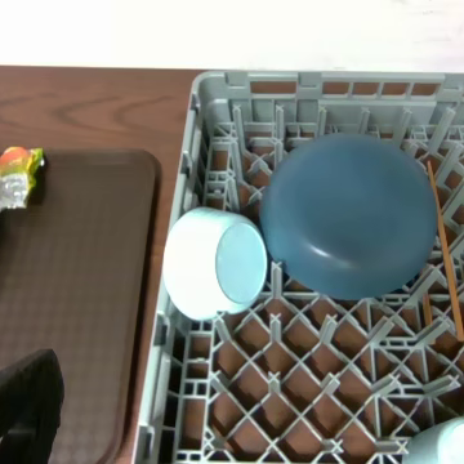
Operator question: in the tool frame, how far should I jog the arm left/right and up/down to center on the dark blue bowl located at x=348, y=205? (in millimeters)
right 74 millimeters and down 86 millimeters
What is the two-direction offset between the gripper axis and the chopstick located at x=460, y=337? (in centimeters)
right 20.0 centimeters and down 22.1 centimeters
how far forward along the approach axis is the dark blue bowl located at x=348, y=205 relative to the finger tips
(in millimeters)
334 millimeters
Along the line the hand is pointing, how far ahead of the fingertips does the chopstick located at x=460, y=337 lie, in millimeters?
292 millimeters
